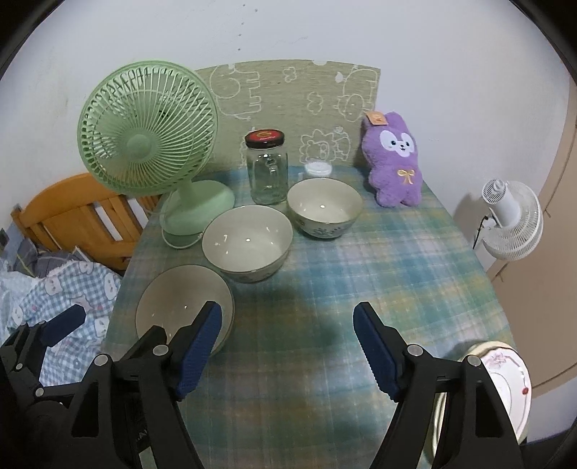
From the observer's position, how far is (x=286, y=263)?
1.141ft

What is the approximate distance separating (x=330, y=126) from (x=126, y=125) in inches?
16.43

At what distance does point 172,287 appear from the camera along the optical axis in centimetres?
25.1

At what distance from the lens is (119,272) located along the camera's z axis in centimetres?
72.5

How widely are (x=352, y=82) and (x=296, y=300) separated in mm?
454

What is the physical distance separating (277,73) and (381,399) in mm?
574

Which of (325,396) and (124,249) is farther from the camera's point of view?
(124,249)

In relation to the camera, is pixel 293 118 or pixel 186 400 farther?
pixel 293 118

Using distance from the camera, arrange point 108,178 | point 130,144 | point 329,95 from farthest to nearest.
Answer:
point 329,95 > point 108,178 > point 130,144

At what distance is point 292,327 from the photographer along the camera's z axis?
10.94 inches

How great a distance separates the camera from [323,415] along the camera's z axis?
19.9cm

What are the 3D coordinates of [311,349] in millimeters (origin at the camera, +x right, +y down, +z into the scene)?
(31, 127, 257)

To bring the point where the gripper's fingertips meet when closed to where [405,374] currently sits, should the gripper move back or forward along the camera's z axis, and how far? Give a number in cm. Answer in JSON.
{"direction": "back", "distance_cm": 6.6}

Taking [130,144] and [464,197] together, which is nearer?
[130,144]

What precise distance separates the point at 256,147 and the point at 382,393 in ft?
1.350

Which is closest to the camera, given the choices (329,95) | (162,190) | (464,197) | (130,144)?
(130,144)

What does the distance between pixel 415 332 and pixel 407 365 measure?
0.808 feet

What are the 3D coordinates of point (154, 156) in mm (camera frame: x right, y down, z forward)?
(-173, -119, 237)

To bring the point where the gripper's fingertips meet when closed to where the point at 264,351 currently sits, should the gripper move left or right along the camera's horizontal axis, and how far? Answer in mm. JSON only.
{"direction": "left", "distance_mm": 29}

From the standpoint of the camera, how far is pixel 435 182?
56.9 cm

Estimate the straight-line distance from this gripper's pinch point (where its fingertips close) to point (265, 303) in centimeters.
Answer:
18.1

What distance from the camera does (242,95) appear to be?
1.261 feet

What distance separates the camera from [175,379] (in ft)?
0.203

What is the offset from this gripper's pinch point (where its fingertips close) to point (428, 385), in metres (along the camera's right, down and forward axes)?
(0.046, 0.010, -0.077)

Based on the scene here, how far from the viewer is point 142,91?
0.569 ft

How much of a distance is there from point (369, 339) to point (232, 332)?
223 millimetres

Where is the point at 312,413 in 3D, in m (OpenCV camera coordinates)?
(0.030, 0.191, 0.202)
